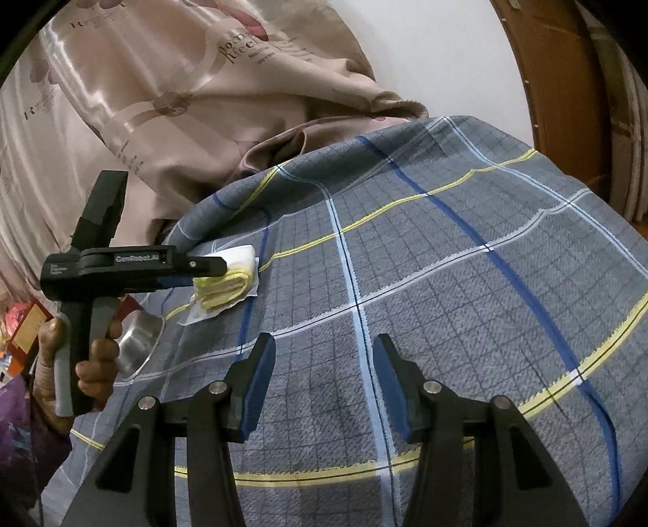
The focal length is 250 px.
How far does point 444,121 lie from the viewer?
24.9 cm

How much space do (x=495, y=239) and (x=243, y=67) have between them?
1.344ft

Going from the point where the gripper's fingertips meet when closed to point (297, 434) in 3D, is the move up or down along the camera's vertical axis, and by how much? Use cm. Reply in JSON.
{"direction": "down", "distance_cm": 5.2}

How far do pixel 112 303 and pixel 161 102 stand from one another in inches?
17.01

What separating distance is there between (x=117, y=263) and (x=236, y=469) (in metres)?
0.16

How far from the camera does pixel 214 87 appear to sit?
328mm

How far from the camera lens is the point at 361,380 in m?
0.13

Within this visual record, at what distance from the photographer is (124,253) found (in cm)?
13.6

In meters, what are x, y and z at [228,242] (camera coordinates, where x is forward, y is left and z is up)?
(0.384, 0.153, 0.054)

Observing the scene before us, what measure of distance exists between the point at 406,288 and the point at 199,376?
18.7 cm

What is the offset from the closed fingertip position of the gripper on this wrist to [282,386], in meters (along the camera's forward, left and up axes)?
(0.019, 0.026, -0.035)

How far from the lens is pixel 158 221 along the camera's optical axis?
464 millimetres

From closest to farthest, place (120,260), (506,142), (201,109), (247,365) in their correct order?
1. (247,365)
2. (120,260)
3. (506,142)
4. (201,109)

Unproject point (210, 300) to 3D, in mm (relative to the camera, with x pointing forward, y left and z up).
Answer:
(235, 113, -25)

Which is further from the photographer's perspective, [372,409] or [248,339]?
[248,339]

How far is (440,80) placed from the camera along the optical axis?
375 mm

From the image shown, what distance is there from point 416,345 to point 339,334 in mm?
52

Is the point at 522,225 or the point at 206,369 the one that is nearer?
the point at 522,225

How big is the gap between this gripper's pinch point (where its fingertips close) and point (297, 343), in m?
0.05

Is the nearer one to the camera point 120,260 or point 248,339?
point 120,260

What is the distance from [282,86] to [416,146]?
230 mm

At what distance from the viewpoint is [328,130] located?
344mm

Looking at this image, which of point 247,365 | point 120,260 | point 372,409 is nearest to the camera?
point 247,365

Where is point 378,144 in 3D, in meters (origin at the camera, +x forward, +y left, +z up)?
(0.282, -0.072, 0.167)

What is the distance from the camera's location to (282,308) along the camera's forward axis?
0.21m

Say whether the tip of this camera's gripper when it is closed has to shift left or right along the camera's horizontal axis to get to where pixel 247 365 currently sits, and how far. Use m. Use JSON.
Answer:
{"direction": "left", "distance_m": 0.030}

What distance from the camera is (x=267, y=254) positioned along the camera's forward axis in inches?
11.85
